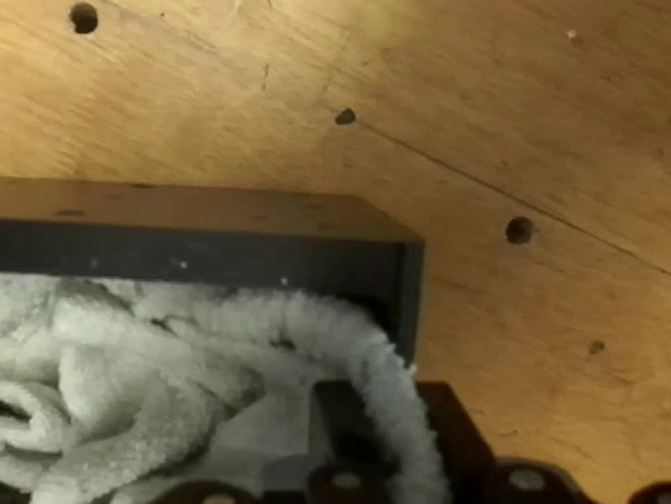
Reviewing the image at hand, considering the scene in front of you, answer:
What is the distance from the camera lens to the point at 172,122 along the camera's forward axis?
0.29 metres

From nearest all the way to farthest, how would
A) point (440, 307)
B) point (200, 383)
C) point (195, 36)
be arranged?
point (200, 383) → point (195, 36) → point (440, 307)

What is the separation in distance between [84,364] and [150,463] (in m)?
0.03

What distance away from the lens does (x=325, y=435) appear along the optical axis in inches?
5.78

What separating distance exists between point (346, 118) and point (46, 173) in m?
0.10

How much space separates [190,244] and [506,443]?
0.645ft

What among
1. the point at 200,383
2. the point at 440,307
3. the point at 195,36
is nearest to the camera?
the point at 200,383

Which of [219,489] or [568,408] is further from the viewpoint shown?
[568,408]

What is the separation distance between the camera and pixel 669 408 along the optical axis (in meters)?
0.33

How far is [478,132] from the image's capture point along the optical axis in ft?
1.01

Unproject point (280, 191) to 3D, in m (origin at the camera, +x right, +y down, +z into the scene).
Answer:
(-0.019, -0.020, 0.299)

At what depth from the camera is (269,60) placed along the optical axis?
0.973 feet

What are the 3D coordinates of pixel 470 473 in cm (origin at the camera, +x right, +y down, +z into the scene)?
(2.0, 3.3, 13.6)

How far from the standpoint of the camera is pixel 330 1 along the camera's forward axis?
0.30m

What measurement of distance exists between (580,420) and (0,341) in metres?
0.21

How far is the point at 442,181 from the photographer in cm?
30.8

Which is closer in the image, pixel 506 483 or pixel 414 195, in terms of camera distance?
pixel 506 483

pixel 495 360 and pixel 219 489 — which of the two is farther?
pixel 495 360

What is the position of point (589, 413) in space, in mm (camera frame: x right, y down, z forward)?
(87, 57, 325)

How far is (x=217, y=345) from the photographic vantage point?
18.0cm

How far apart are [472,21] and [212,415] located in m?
0.18

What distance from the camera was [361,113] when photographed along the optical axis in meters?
0.30

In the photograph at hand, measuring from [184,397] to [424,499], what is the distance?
0.06 metres
